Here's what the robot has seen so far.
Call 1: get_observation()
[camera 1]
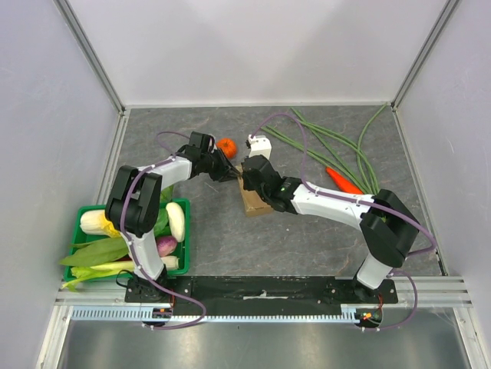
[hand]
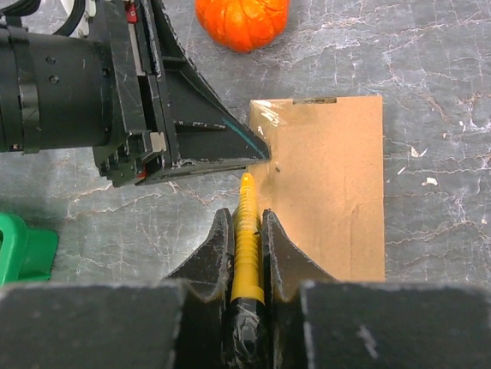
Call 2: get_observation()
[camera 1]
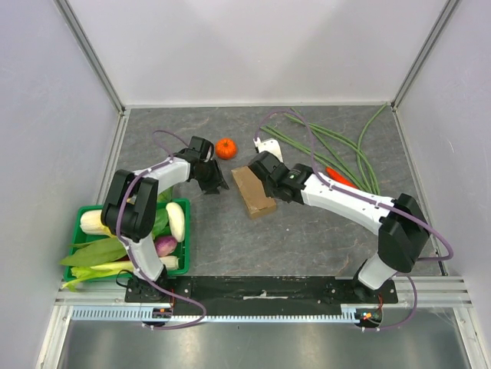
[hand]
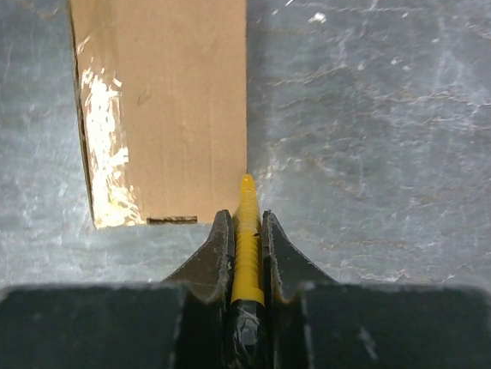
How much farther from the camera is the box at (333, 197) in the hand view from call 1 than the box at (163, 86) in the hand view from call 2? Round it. 6 centimetres
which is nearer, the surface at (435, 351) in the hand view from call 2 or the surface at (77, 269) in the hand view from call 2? the surface at (435, 351) in the hand view from call 2
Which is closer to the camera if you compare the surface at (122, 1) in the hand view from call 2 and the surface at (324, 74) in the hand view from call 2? the surface at (122, 1) in the hand view from call 2
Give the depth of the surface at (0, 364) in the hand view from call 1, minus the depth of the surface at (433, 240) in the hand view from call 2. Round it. -25 centimetres
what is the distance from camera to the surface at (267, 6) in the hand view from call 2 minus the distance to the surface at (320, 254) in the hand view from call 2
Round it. -5 centimetres
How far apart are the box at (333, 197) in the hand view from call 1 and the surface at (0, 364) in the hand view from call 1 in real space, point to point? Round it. 22 centimetres
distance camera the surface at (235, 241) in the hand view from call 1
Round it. 12 centimetres
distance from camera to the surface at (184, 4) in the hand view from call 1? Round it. 33 centimetres
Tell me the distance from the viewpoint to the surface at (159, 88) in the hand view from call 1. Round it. 17 centimetres
